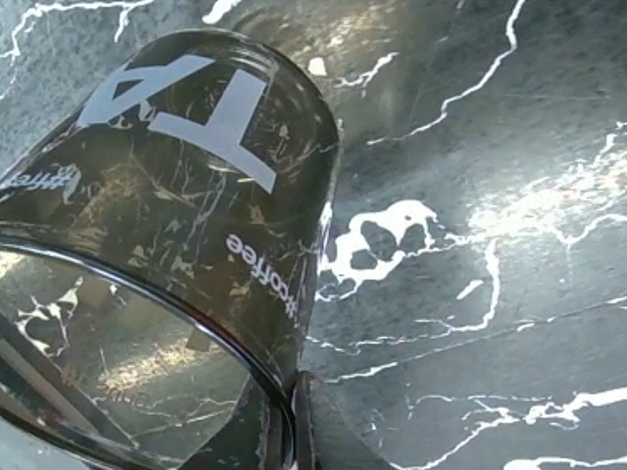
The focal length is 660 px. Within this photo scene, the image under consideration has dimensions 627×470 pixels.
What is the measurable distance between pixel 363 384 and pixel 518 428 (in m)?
0.064

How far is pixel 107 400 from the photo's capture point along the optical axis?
6.29 inches

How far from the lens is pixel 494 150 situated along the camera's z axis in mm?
200

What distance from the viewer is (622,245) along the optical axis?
0.677 ft

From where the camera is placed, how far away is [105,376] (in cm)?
15.8

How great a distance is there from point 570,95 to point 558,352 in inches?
3.77

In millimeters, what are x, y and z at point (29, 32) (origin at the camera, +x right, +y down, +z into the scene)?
(-92, -65, 216)

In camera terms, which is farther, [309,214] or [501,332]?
[501,332]

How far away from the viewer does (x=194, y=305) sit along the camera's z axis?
4.13 inches

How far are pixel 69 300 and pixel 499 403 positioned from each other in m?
0.172

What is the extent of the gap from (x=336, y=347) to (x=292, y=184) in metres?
0.132

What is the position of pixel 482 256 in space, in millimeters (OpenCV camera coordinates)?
(56, 8, 221)

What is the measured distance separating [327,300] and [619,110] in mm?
116

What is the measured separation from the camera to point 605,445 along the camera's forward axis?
0.833 feet

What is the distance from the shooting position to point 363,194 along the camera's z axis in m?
0.219

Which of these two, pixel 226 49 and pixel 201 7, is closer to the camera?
pixel 226 49

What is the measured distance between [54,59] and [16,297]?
0.102 metres

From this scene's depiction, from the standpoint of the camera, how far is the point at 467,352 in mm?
245

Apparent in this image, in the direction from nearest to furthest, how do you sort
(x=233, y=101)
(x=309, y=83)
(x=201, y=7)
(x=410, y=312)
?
(x=233, y=101) → (x=309, y=83) → (x=201, y=7) → (x=410, y=312)

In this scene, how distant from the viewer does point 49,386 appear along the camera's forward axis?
0.159 metres

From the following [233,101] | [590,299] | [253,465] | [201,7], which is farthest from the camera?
[590,299]

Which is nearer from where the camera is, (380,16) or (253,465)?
(253,465)

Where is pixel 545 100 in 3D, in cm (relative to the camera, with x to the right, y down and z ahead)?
(6.4, -3.7, 18.9)
